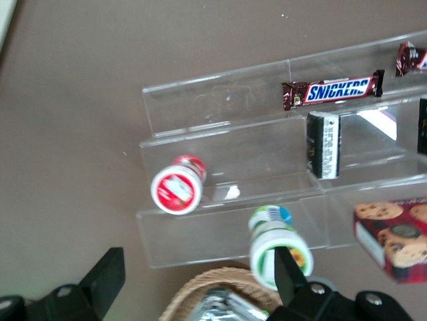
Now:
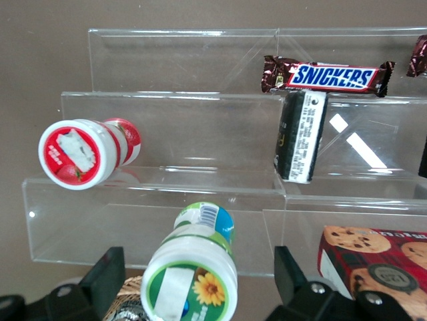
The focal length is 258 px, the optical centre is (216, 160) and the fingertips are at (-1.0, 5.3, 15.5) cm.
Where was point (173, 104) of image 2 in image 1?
[222, 137]
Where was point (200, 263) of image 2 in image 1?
[286, 244]
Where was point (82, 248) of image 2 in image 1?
[186, 253]
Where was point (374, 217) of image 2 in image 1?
[389, 191]
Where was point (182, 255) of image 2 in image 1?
[273, 241]
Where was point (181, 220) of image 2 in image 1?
[257, 220]
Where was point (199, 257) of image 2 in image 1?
[284, 240]
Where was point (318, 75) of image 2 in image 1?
[327, 91]
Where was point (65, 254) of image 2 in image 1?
[176, 259]
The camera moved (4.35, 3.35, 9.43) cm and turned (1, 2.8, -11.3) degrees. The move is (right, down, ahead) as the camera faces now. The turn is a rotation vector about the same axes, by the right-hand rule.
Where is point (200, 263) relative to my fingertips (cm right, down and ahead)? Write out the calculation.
In image 1: (286, 244)
Lens distortion: small
Corrected for the turn = (286, 244) rotated by (-1, -2.8, 11.3) degrees = (255, 259)
Parallax in x = 255 − 200 = 55 px
Pixels from centre = 255 − 216 = 39 px
Depth = (focal length × move right − pixels from centre × move ahead) ÷ parallax = (258 × 4.35 − 39 × 9.43) ÷ 55 = (1122.3 − 367.77) ÷ 55 = 754.53 ÷ 55 = 13.7 cm
Right of the camera = (x − centre x) × depth ÷ focal length = (200 − 216) × 13.7 ÷ 258 = -0.8 cm
Down from the camera = (y − centre y) × depth ÷ focal length = (263 − 160) × 13.7 ÷ 258 = 5.5 cm
From the fingertips = (right, down, depth) − fingertips = (-0.8, 5.5, 13.7) − (-1.0, 5.3, 15.5) = (0.2, 0.2, -1.8) cm
Between the fingers? yes
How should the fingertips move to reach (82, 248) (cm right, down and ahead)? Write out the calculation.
In image 1: (186, 253)
Lens distortion: small
Corrected for the turn = (186, 253) rotated by (-1, -2.8, 11.3) degrees = (155, 250)
Parallax in x = 155 − 82 = 73 px
Pixels from centre = 155 − 216 = -61 px
Depth = (focal length × move right − pixels from centre × move ahead) ÷ parallax = (258 × 4.35 − (-61) × 9.43) ÷ 73 = (1122.3 − (-575.23)) ÷ 73 = 1697.53 ÷ 73 = 23.3 cm
Right of the camera ≈ -12.3 cm
Down from the camera ≈ 8.0 cm
From the fingertips = (right, down, depth) − fingertips = (-12.3, 8.0, 23.3) − (-1.0, 5.3, 15.5) = (-11.3, 2.7, 7.8) cm
Between the fingers? no
